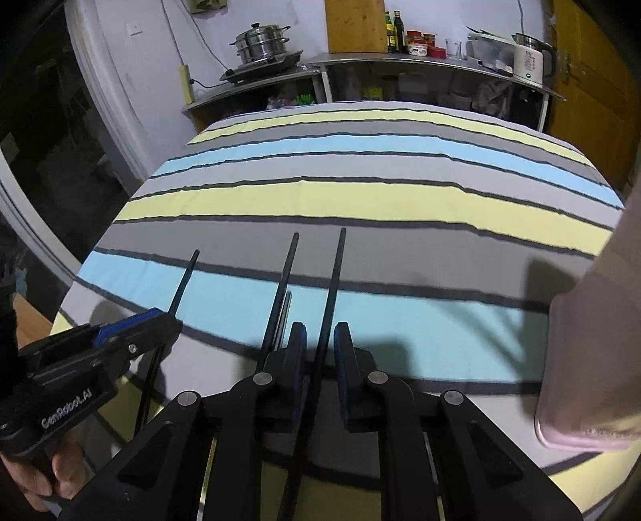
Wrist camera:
Depth to the spot at (116, 199), please. In metres, please. Return JSON.

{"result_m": 2.029}

Depth to the spot at (520, 292), please. In metres, please. Return JSON.

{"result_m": 0.114}

Depth to the spot at (386, 249), please. In metres, please. Return JSON.

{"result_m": 0.151}

Depth to the spot at (151, 307), please. In metres, please. Return JSON.

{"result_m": 0.162}

Depth to the spot at (484, 354), please. In metres, please. Return JSON.

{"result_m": 0.100}

Depth to the spot at (372, 333), please. In metres, please. Return JSON.

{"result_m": 0.122}

